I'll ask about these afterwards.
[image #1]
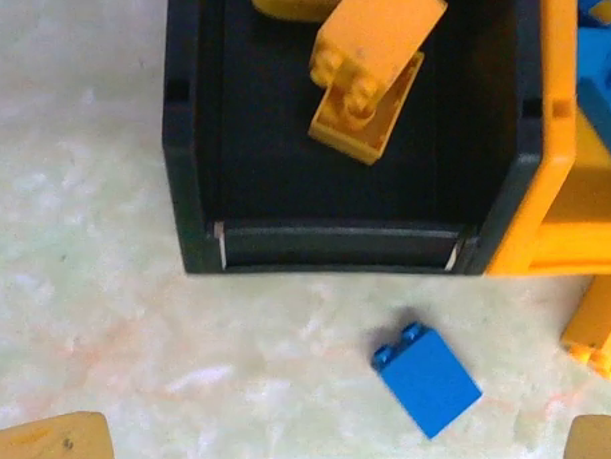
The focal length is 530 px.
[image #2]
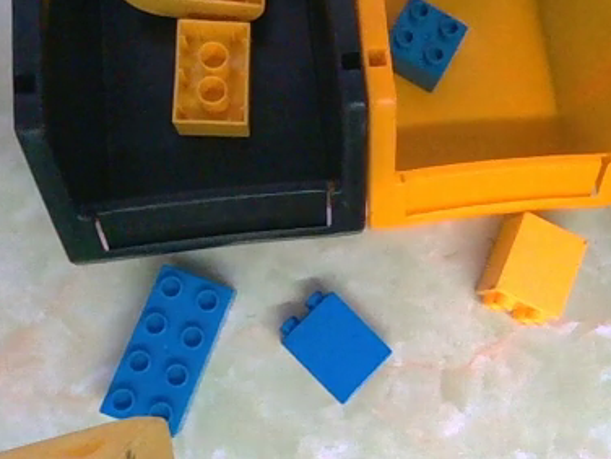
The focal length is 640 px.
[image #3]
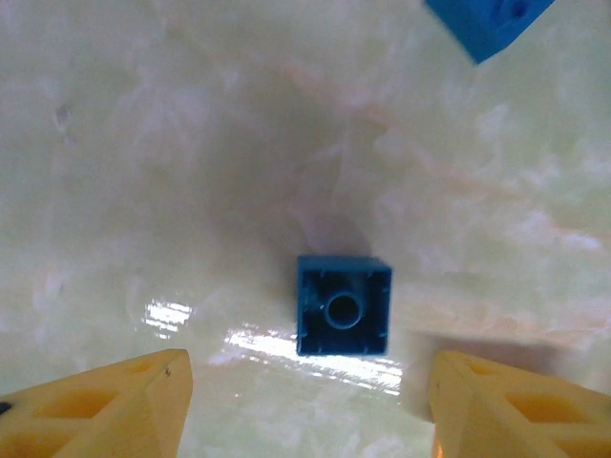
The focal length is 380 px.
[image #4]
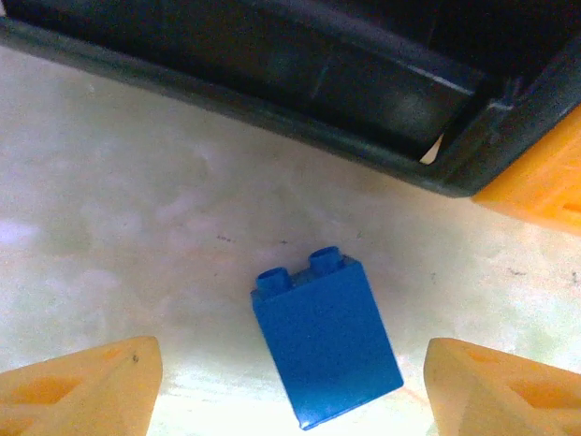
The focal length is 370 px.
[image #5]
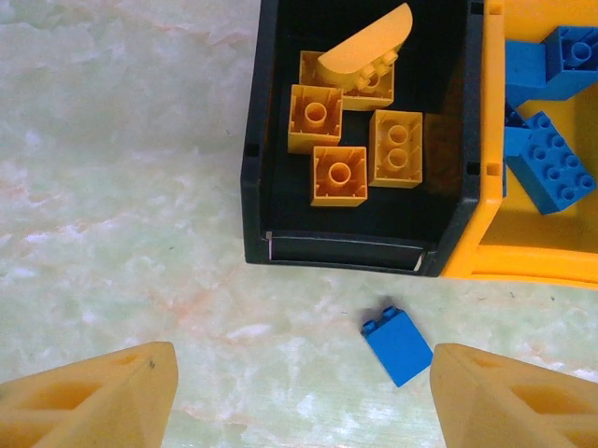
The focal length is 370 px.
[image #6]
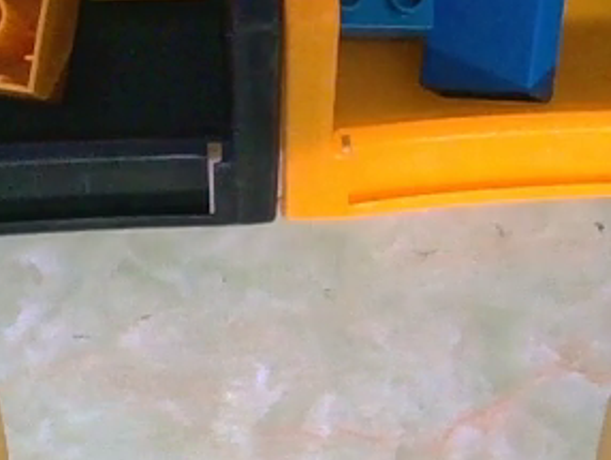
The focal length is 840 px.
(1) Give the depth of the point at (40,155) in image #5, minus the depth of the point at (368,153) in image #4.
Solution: 6.9 in
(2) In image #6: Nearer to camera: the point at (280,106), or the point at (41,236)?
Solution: the point at (280,106)
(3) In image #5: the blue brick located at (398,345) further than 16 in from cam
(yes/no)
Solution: no
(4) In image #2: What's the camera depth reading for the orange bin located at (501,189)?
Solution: approximately 10.6 in
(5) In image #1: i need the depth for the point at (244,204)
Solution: approximately 9.1 in
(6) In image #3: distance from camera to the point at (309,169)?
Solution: approximately 5.7 in
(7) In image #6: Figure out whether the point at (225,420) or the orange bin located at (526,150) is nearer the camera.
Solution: the orange bin located at (526,150)
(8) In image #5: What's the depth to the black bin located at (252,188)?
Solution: approximately 7.2 in
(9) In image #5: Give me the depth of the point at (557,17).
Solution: approximately 9.0 in
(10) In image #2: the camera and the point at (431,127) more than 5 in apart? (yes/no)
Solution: yes
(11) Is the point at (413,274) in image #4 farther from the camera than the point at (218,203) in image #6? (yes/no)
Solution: no
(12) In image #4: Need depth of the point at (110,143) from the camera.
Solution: approximately 4.0 in
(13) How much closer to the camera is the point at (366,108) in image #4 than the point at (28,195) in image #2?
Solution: 8.9 in
